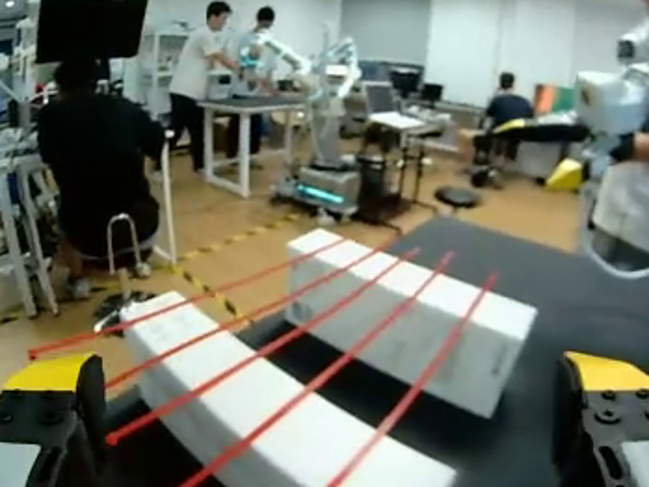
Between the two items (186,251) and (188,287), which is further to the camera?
(186,251)

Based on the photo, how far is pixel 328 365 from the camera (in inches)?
17.15

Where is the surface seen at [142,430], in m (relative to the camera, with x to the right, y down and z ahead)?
(-0.171, 0.183, 0.317)

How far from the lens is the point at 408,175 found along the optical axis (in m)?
3.942

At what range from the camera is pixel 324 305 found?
1.476 ft

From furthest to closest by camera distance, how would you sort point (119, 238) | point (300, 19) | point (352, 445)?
point (300, 19) > point (119, 238) > point (352, 445)

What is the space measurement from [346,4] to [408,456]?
665.9 cm

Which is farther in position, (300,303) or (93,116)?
(93,116)

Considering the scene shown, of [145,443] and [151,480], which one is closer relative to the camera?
[151,480]

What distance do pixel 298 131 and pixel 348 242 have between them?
487.7cm

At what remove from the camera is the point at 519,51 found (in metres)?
4.167

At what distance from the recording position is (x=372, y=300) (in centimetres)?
40.3

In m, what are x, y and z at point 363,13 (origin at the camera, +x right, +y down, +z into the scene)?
(0.609, -3.594, 5.427)

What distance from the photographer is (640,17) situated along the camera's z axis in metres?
2.985

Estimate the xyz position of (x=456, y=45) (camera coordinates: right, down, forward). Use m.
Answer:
(1.853, -2.722, 4.772)

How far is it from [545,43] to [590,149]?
16.162ft

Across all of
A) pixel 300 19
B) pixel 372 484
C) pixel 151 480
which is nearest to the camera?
pixel 372 484

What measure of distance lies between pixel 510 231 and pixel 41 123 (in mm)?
3136

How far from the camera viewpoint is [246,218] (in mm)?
2821

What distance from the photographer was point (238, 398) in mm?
242

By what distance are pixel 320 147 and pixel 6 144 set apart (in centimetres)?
227.5

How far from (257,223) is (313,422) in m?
2.579

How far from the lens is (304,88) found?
9.213 ft
